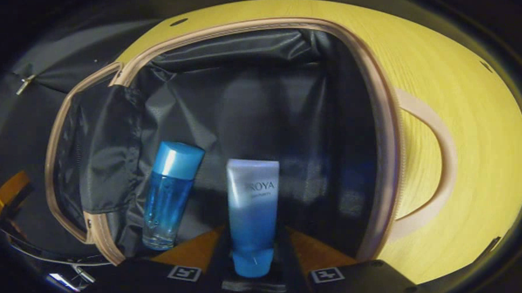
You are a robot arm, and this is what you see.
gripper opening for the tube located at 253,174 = 1.4 inches
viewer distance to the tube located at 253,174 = 4.6 inches
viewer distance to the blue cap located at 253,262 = 5.2 inches
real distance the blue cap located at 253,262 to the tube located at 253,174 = 3.3 inches
